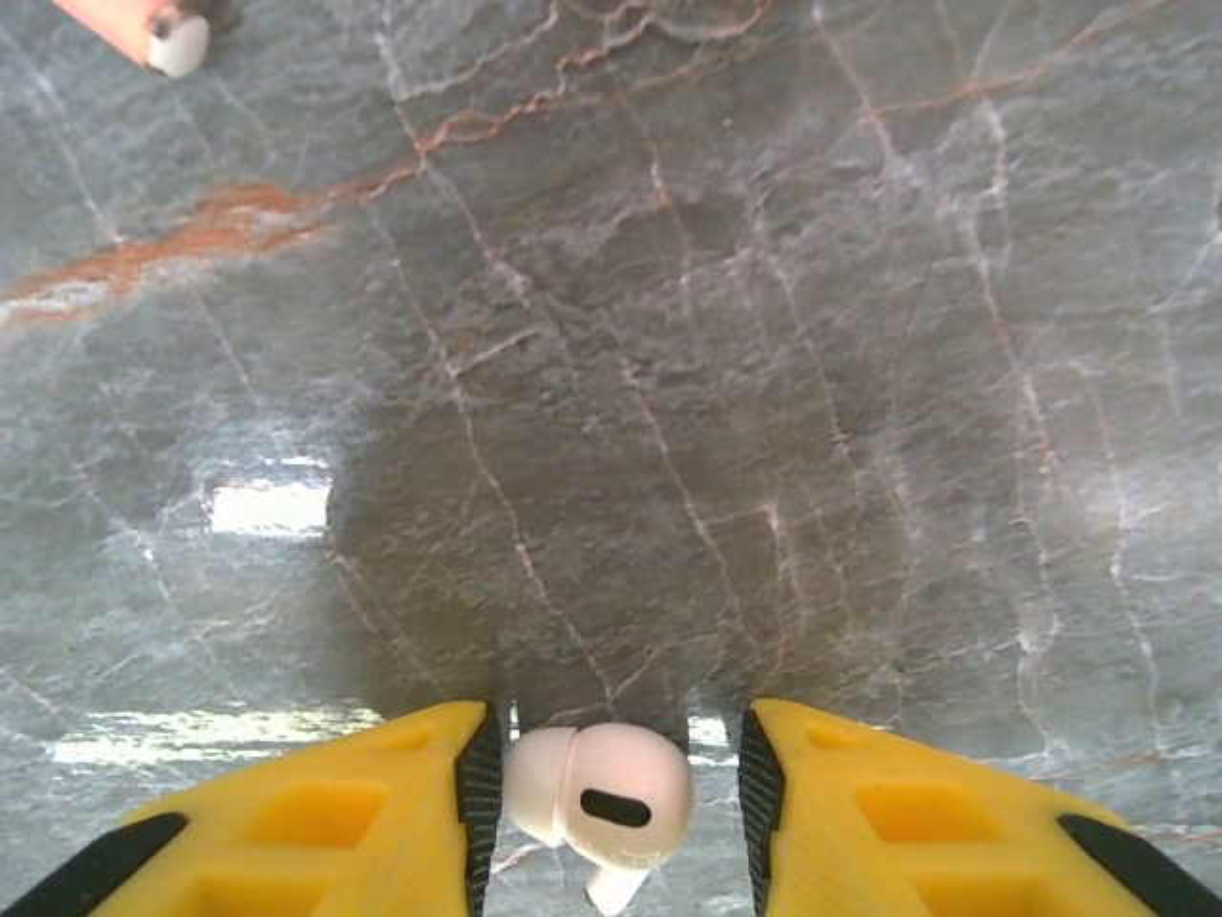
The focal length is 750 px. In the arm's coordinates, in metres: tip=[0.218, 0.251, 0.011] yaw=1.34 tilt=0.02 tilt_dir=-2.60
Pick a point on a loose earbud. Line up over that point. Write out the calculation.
Loose earbud: pixel (594, 797)
Spot straight below the gripper: (621, 733)
Error right in the picture ≈ -0.003 m
Error up in the picture ≈ 0.001 m
Picture right, in the arm's axes = (cos(yaw), sin(yaw)) = (cos(1.34), sin(1.34)) = (0.229, 0.973)
Picture up, in the arm's axes = (-sin(yaw), cos(yaw)) = (-0.973, 0.229)
Move = error right · picture right + error up · picture up = -0.003 · (0.229, 0.973) + 0.001 · (-0.973, 0.229) = (-0.002, -0.003) m
Goal = tip + move = (0.218, 0.251) + (-0.002, -0.003) = (0.216, 0.248) m
Distance to move = √((-0.002)² + (-0.003)²) = 0.004 m
Already lined up (within 0.02 m)? 0.004 < 0.02, so yes
